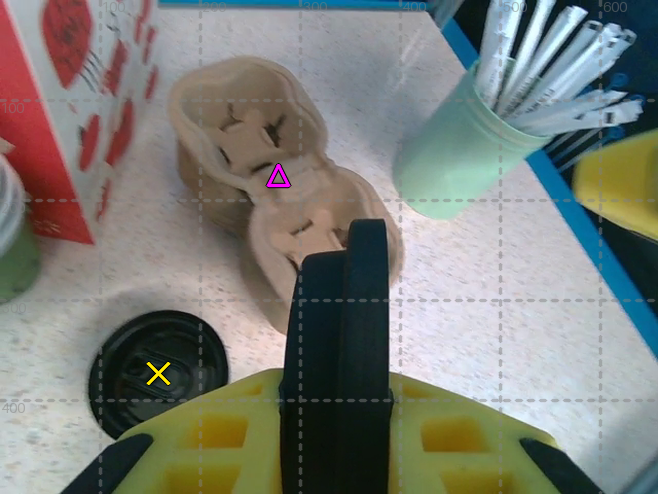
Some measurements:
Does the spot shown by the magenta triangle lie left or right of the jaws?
left

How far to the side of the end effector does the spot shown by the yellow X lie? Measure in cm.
left by 12.4

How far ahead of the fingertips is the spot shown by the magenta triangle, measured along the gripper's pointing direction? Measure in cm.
21.1

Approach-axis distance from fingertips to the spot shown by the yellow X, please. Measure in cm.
14.0

